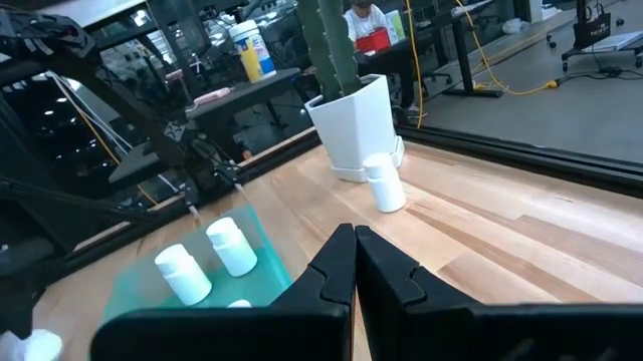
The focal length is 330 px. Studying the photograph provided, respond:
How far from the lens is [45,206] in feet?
2.11

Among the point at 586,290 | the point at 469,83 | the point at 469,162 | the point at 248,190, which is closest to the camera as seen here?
the point at 586,290

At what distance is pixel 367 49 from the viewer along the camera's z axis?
264.0 cm

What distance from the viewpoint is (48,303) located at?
1.891ft

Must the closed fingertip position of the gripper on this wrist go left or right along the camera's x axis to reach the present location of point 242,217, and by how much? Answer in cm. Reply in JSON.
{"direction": "left", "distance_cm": 12.5}

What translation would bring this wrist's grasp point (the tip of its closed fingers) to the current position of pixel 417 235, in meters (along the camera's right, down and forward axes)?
(0.093, 0.044, 0.263)

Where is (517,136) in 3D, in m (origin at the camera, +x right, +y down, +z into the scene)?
(1.403, -0.324, 2.377)

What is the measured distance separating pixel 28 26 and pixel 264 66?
36.06 inches

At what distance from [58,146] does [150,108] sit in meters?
3.23

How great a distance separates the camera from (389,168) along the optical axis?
0.42 metres

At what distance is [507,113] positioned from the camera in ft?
9.10

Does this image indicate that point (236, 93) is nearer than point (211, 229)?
No

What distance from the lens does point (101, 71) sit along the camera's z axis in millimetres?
542

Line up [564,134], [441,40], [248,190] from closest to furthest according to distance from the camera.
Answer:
[248,190]
[564,134]
[441,40]

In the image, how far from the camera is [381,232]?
403mm

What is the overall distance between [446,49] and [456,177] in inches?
154.04

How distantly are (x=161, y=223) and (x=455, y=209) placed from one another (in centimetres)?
61.0

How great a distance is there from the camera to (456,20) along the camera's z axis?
3.17m

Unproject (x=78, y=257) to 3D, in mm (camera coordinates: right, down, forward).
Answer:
(-518, 160, 671)

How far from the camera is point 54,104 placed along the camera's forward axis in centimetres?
292.3

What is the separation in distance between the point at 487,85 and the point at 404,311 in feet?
12.93

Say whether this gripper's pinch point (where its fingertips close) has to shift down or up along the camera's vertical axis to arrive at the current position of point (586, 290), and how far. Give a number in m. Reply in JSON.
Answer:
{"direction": "down", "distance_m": 0.065}

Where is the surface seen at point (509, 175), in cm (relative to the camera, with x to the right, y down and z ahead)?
(23.1, -0.6, 40.9)

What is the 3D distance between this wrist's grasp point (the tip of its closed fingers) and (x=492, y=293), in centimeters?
22.0

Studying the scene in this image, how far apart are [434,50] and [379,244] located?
13.735ft

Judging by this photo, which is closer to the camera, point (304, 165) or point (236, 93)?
point (304, 165)
